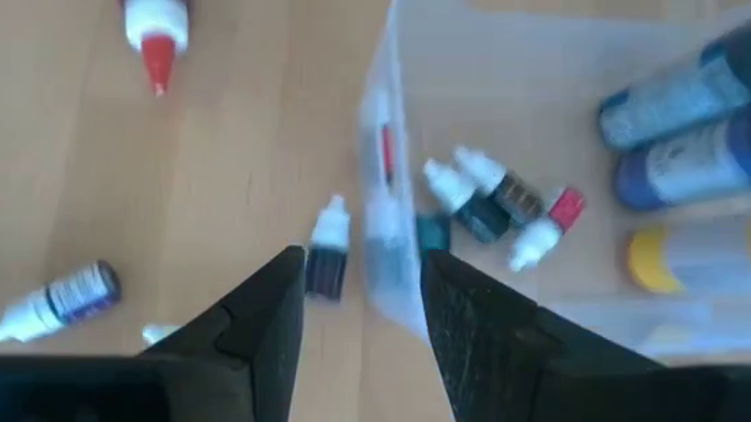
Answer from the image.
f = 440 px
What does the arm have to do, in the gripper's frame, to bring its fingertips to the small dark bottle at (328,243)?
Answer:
Left 0.6 cm / down 3.1 cm / forward 8.4 cm.
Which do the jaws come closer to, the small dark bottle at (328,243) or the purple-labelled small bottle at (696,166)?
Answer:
The small dark bottle.
